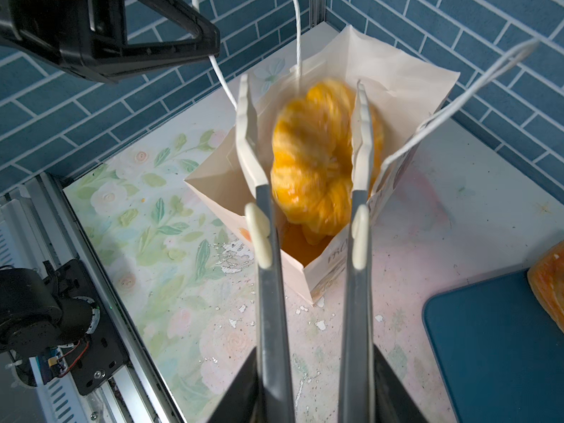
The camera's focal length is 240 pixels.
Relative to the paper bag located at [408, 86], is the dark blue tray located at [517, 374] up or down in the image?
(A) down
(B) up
(A)

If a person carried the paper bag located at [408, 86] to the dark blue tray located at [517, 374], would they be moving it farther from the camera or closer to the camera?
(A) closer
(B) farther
(B)

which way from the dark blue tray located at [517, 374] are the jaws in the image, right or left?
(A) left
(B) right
(A)

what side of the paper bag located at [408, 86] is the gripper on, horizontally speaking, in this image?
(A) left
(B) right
(A)

